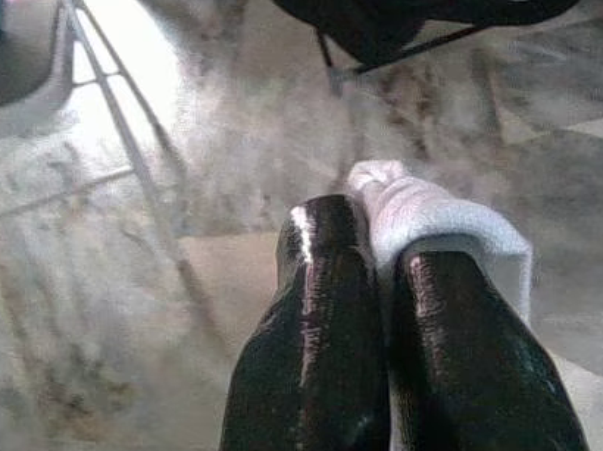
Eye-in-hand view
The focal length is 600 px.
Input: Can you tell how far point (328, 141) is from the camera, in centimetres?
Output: 111.5 cm
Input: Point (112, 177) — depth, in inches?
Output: 46.0 in
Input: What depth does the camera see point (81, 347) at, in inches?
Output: 37.9 in
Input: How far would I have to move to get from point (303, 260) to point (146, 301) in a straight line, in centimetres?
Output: 95.0 cm
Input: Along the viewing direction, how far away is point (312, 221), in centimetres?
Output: 8.7 cm
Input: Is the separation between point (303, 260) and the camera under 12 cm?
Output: yes
